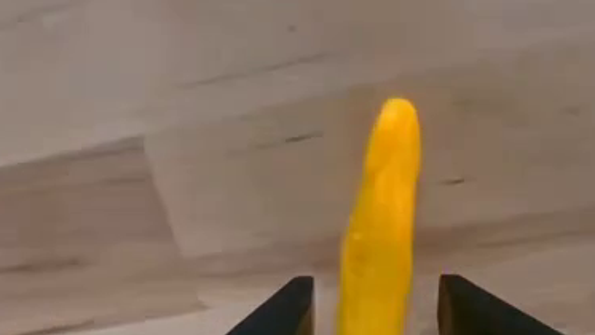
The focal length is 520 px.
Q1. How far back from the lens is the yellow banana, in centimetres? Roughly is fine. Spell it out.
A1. Ten centimetres.

